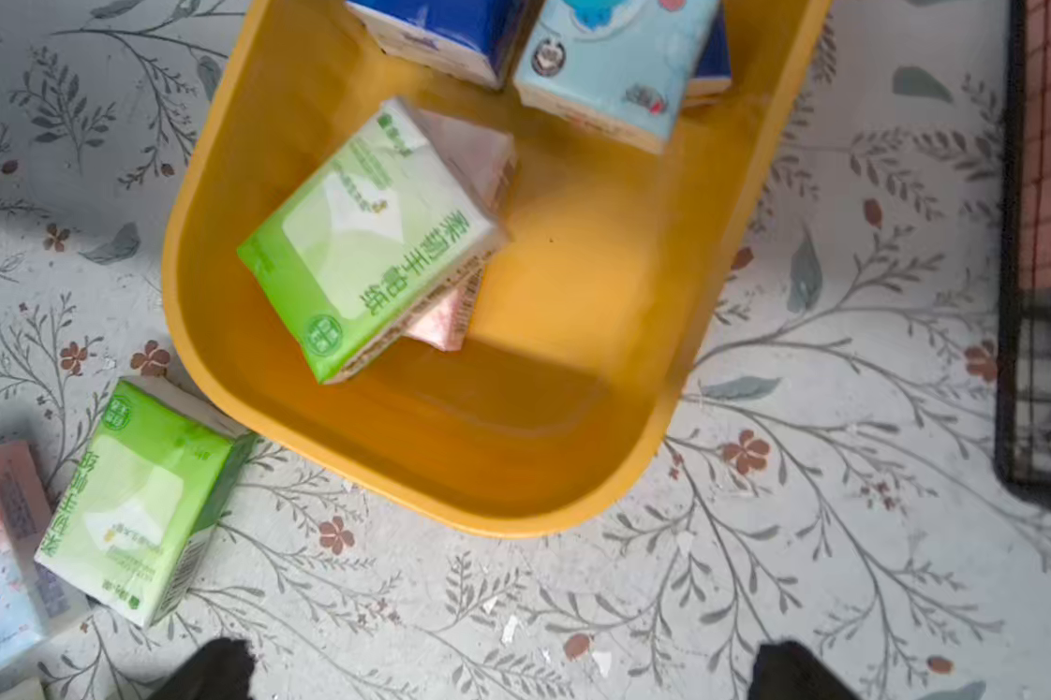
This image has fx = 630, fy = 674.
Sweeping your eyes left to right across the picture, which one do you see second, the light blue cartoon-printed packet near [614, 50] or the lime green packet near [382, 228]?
the light blue cartoon-printed packet

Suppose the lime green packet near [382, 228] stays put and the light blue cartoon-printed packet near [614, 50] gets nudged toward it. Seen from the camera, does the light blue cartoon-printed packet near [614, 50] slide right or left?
left

